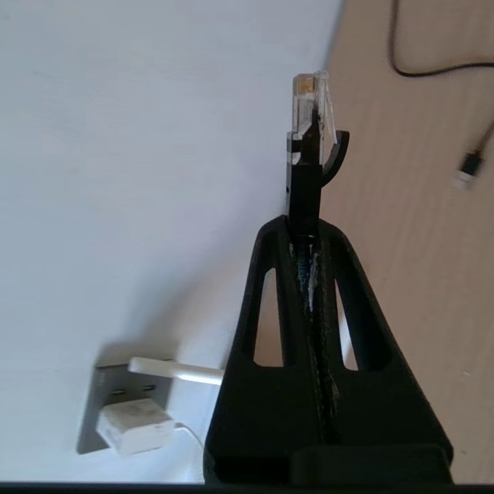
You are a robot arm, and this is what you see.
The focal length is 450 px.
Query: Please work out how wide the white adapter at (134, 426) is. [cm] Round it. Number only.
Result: 7
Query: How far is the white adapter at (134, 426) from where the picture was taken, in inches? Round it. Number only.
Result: 16
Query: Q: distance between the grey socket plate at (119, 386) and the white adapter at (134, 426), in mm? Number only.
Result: 41
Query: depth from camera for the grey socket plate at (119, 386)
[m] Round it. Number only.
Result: 0.42
